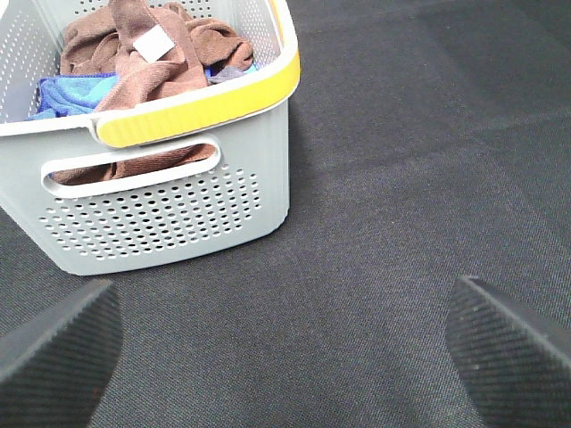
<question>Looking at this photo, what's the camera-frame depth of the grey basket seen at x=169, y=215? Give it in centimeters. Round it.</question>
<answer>About 36 centimeters.</answer>
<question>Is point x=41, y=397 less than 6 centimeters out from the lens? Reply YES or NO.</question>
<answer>NO.</answer>
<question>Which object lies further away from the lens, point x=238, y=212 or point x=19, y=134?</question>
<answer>Point x=238, y=212.</answer>
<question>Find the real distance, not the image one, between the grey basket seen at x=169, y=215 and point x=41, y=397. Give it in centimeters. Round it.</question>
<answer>About 28 centimeters.</answer>
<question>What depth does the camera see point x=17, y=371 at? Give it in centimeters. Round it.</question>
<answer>About 8 centimeters.</answer>
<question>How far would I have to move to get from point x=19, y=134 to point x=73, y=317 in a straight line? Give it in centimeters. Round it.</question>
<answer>About 21 centimeters.</answer>
